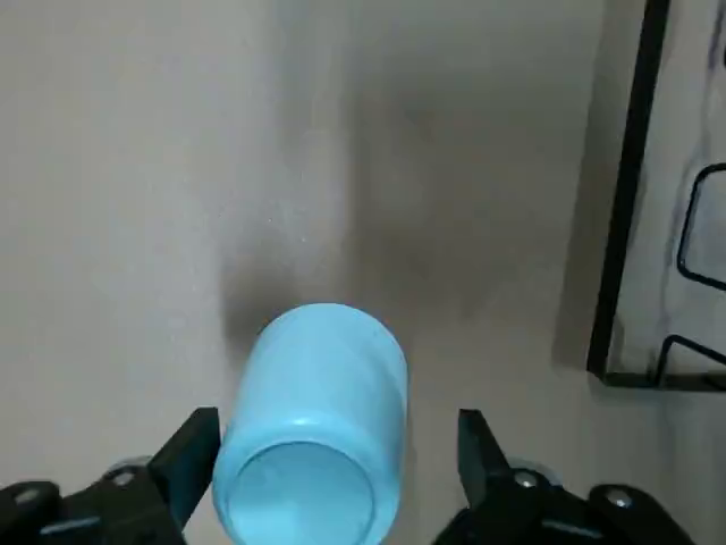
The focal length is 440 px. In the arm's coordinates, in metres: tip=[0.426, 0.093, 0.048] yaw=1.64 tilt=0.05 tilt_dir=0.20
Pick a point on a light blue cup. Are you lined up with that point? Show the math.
Light blue cup: at (311, 459)
Spot straight below the gripper: (341, 421)
Offset right in the picture ≈ -0.006 m
Offset up in the picture ≈ 0.008 m, after correcting for the viewing angle (in raw pixels, the point is below the landing spot)
Picture right, in the arm's axes = (cos(yaw), sin(yaw)) = (cos(1.64), sin(1.64)) = (-0.069, 0.998)
Picture up, in the arm's axes = (-sin(yaw), cos(yaw)) = (-0.998, -0.069)
Move = offset right × picture right + offset up × picture up = -0.006 × (-0.069, 0.998) + 0.008 × (-0.998, -0.069) = (-0.008, -0.007) m
Goal = tip + move = (0.426, 0.093) + (-0.008, -0.007) = (0.418, 0.086) m
Length of the move = √((-0.008)² + (-0.007)²) = 0.011 m
Lined up (within 0.02 m)? 0.011 < 0.02, so yes
